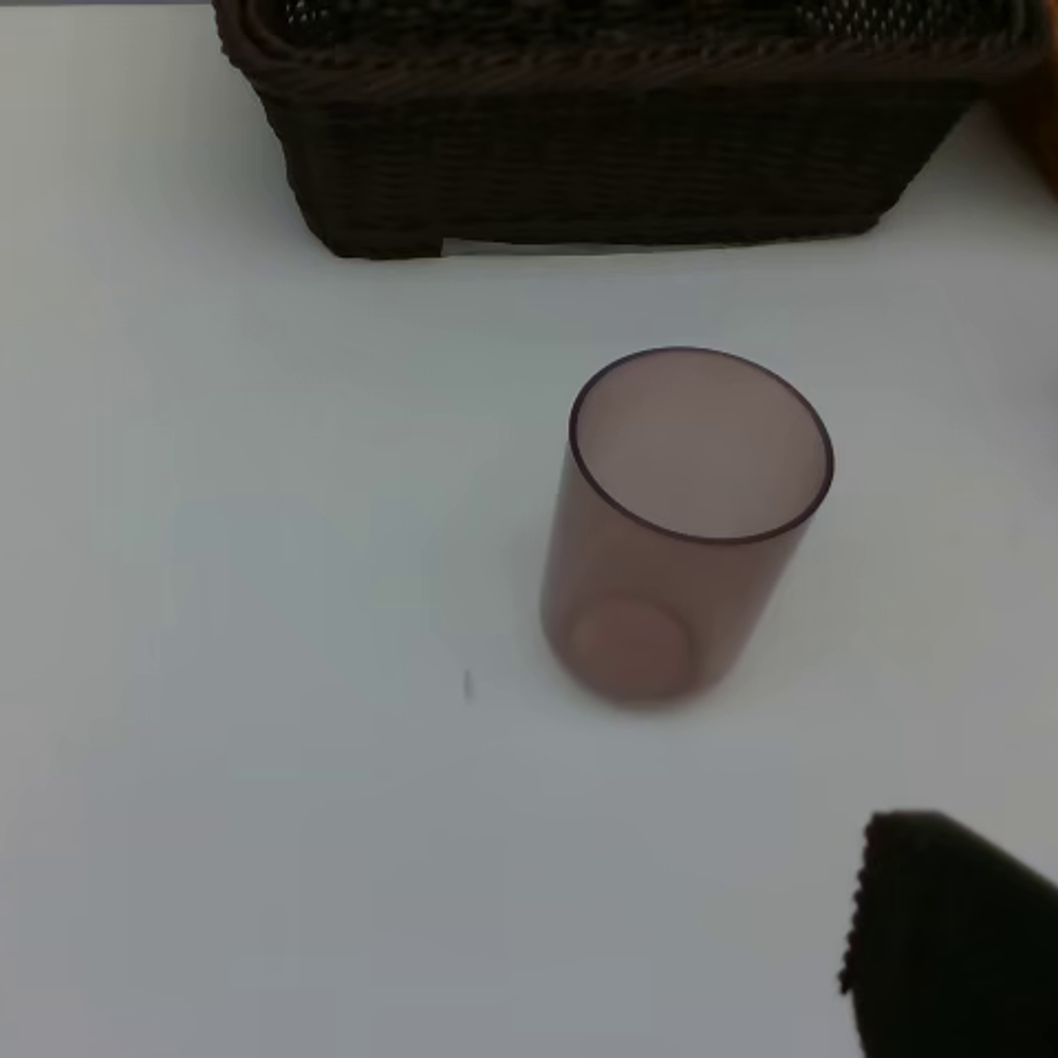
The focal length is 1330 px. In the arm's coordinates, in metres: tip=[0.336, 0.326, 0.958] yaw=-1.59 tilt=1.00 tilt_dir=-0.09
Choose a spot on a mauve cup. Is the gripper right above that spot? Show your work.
Mauve cup: pixel (702, 461)
Where the gripper would land: below the image
Offset right in the image ≈ 0.110 m
Offset up in the image ≈ 0.191 m
Image right, in the arm's axes = (cos(yaw), sin(yaw)) = (cos(-1.59), sin(-1.59)) = (-0.019, -1.000)
Image up, in the arm's axes = (-sin(yaw), cos(yaw)) = (1.000, -0.019)
Move = offset right × image right + offset up × image up = 0.110 × (-0.019, -1.000) + 0.191 × (1.000, -0.019) = (0.189, -0.114) m
New position = tip + move = (0.336, 0.326) + (0.189, -0.114) = (0.525, 0.212) m
Length of the move = √(0.189² + (-0.114)²) = 0.221 m
Lined up (within 0.02 m)? 0.221 ≥ 0.02, so no
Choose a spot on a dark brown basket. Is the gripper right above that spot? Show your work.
Dark brown basket: pixel (430, 120)
Where the gripper would land: below the image
Offset right in the image ≈ 0.036 m
Offset up in the image ≈ 0.338 m
Image right, in the arm's axes = (cos(yaw), sin(yaw)) = (cos(-1.59), sin(-1.59)) = (-0.019, -1.000)
Image up, in the arm's axes = (-sin(yaw), cos(yaw)) = (1.000, -0.019)
Move = offset right × image right + offset up × image up = 0.036 × (-0.019, -1.000) + 0.338 × (1.000, -0.019) = (0.337, -0.042) m
New position = tip + move = (0.336, 0.326) + (0.337, -0.042) = (0.673, 0.284) m
Length of the move = √(0.337² + (-0.042)²) = 0.340 m
Lined up (within 0.02 m)? 0.340 ≥ 0.02, so no
